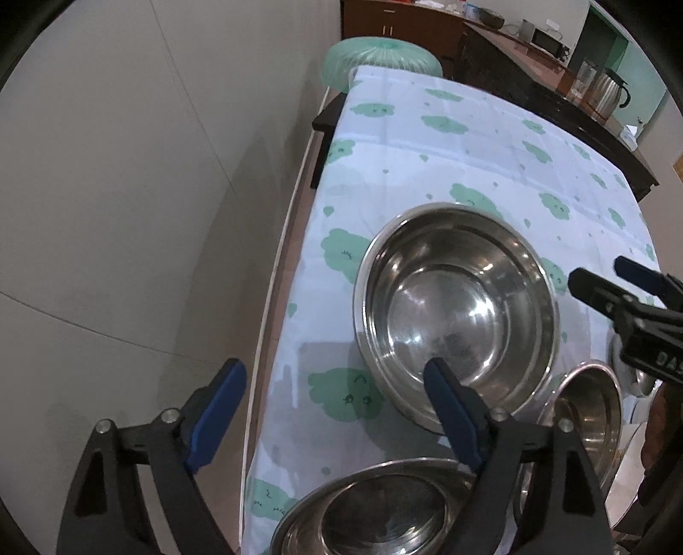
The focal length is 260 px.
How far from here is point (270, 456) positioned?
0.616 ft

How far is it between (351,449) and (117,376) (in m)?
0.331

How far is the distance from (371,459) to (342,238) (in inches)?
7.94

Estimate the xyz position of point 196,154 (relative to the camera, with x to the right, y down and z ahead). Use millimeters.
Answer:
(-253, -252, 385)

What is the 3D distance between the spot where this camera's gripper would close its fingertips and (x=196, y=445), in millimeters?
82

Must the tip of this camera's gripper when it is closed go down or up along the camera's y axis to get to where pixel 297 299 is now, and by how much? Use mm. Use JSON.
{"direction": "up", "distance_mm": 27}

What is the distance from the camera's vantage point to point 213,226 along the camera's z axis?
501mm

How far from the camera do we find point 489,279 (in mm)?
214

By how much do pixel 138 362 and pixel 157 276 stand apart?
0.142 meters

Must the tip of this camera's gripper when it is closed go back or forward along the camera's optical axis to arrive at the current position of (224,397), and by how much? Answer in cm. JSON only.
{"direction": "back", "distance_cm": 4.6}

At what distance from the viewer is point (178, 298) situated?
41.5 cm

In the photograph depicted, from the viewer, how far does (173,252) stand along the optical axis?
385mm

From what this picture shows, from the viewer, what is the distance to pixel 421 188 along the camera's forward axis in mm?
267

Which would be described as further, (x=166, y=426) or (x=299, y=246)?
(x=299, y=246)

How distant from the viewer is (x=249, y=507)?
6.77 inches

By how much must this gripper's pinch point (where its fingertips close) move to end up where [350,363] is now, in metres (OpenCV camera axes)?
(0.014, 0.025, 0.081)

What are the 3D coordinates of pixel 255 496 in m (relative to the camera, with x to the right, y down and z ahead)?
(-0.071, 0.184, 0.174)

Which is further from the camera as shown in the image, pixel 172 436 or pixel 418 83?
pixel 418 83

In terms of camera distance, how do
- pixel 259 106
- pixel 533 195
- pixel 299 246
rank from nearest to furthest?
pixel 533 195 → pixel 259 106 → pixel 299 246

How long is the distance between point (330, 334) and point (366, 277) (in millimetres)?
71

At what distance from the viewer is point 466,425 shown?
68 mm

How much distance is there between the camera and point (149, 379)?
33.4 cm

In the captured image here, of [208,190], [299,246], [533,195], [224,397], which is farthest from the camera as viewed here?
[299,246]

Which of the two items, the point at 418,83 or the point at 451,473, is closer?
the point at 451,473

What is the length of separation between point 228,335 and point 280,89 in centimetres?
80.6

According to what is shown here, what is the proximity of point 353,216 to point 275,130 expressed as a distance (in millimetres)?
696

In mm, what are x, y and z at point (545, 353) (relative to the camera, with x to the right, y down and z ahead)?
(171, 50, 156)
